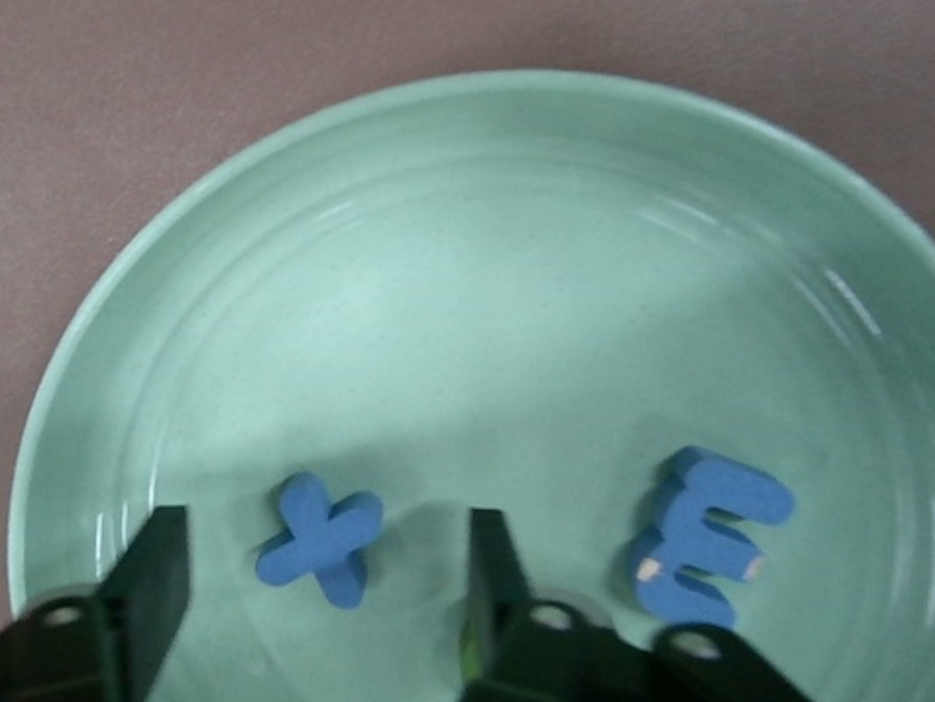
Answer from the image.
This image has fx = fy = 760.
How far back from the lens is the pale mint-green round plate at (525,197)? Use cm.
Answer:
Roughly 15.6 cm
Compute the x-y correction (gripper frame, no approach) needed to point the gripper at the pale mint-green round plate at (525,197). Use cm.
Answer:
4.1 cm right and 8.0 cm up
